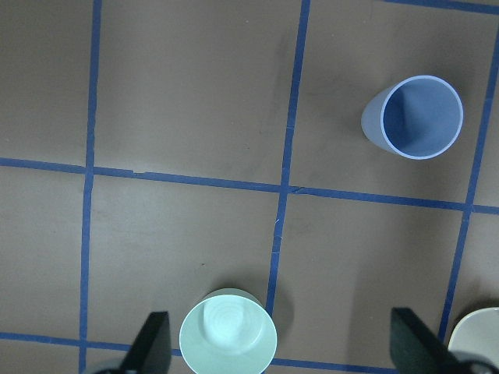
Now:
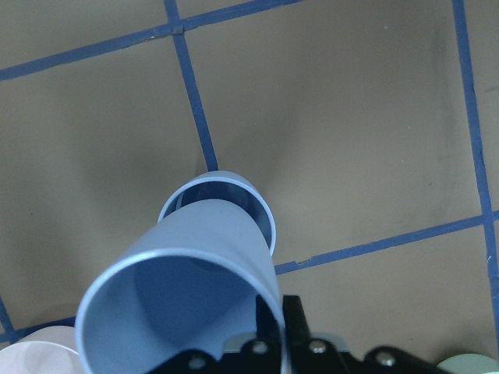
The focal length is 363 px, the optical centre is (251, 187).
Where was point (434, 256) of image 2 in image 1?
[237, 204]
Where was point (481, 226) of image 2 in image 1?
[277, 193]
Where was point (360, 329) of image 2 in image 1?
[166, 242]
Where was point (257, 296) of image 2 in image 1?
on the gripper
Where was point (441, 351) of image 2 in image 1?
[223, 281]
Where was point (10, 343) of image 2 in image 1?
out of view
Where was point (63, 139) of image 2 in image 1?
out of view
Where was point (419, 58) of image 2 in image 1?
[265, 51]
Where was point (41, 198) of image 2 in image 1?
out of view
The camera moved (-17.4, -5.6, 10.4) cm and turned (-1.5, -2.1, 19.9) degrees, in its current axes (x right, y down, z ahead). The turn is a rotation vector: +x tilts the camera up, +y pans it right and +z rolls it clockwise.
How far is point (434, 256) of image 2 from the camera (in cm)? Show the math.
Match in image 1: (237, 204)
Lens distortion: small
Without the rotation = (237, 204) rotated by (1.5, 2.1, -19.9) degrees = (255, 196)
Parallax in x = 255 - 434 = -179 px
Pixels from centre = 255 - 251 = 4 px
Depth = (focal length × move right - pixels from centre × move ahead) / parallax = (363 × (-17.4) - 4 × 10.4) / (-179) = (-6316.2 - 41.6) / (-179) = -6357.8 / (-179) = 35.5 cm
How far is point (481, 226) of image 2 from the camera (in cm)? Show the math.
Match in image 1: (277, 193)
Lens distortion: small
Without the rotation = (277, 193) rotated by (1.5, 2.1, -19.9) degrees = (289, 172)
Parallax in x = 289 - 481 = -192 px
Pixels from centre = 289 - 251 = 38 px
Depth = (focal length × move right - pixels from centre × move ahead) / parallax = (363 × (-17.4) - 38 × 10.4) / (-192) = (-6316.2 - 395.2) / (-192) = -6711.4 / (-192) = 35.0 cm
